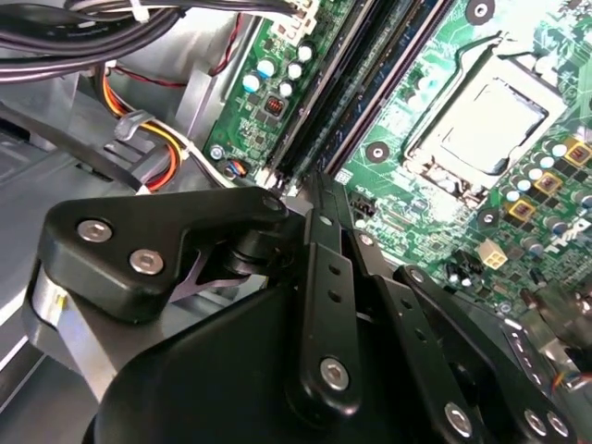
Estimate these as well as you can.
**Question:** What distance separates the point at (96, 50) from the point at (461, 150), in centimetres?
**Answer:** 16.4 cm

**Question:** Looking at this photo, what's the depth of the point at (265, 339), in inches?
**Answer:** 2.8 in.

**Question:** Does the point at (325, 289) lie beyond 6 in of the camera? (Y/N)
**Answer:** N

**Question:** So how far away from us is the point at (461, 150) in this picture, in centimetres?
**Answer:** Its depth is about 18.3 cm.

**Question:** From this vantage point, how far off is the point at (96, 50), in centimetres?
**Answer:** Its depth is about 12.3 cm.

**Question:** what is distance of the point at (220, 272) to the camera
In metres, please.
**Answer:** Estimated at 0.109 m.

